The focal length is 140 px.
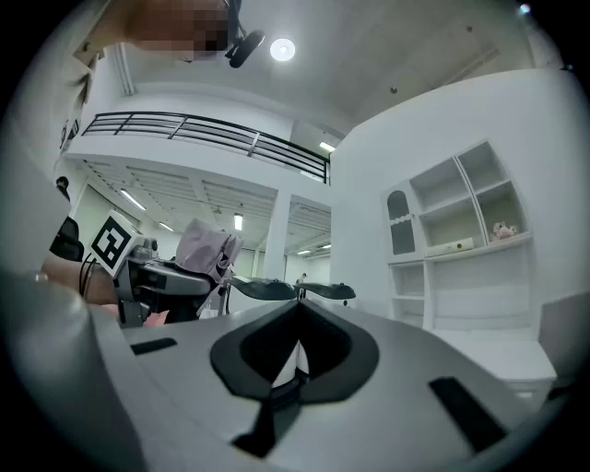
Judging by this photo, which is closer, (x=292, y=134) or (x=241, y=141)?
(x=241, y=141)

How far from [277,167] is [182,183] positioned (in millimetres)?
1959

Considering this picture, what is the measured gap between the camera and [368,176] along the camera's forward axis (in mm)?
1639

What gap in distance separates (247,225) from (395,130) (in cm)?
398.5

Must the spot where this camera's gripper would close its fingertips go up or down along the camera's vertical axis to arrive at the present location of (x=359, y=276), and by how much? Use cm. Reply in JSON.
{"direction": "down", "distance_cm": 44.6}

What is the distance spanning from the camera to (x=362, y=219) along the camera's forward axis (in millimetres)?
1632

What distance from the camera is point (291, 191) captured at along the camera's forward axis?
211.9 centimetres

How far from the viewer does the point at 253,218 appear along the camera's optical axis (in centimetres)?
361.5

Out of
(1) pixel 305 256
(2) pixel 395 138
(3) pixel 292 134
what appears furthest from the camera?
(1) pixel 305 256

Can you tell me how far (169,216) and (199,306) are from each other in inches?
213.14

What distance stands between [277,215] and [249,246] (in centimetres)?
449.1

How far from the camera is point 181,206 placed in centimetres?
301.3

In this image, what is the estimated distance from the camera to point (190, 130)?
180.4 centimetres

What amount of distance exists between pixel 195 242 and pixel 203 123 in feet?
10.554

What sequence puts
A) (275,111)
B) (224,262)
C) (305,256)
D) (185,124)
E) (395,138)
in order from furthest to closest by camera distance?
(305,256) → (275,111) → (185,124) → (395,138) → (224,262)

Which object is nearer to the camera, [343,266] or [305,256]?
[343,266]

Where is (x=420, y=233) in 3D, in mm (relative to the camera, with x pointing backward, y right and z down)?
(-765, 829, 4)

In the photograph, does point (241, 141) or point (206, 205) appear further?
point (206, 205)

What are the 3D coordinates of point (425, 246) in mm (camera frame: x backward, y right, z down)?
(-752, 864, 92)

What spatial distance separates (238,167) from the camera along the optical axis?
1.862m

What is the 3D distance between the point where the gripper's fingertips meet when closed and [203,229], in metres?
0.159

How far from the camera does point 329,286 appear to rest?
1236 millimetres

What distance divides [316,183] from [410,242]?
1867mm

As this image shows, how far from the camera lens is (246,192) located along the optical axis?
2578mm

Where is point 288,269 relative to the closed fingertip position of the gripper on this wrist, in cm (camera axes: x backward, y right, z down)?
(-682.0, -50.1, 180.5)

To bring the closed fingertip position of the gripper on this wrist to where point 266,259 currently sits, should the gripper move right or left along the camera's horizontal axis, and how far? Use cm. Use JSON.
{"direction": "left", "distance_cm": 39.6}

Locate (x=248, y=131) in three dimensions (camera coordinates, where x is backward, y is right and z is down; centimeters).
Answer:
(-227.9, -96.5, -197.9)
